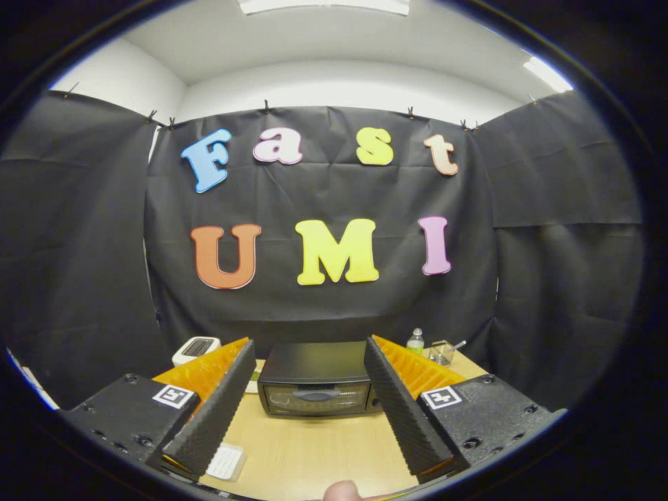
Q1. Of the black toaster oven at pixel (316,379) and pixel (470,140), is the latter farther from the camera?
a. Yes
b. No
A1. a

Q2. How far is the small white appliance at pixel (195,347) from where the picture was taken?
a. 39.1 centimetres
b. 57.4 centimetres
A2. b

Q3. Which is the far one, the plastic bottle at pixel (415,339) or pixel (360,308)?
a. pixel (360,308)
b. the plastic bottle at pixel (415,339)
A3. a

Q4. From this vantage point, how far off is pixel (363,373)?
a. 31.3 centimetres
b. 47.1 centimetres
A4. b

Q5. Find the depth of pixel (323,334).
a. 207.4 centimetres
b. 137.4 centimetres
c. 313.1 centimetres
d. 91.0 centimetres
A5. d

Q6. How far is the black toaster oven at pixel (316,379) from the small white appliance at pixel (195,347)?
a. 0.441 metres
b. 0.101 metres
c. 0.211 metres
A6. a

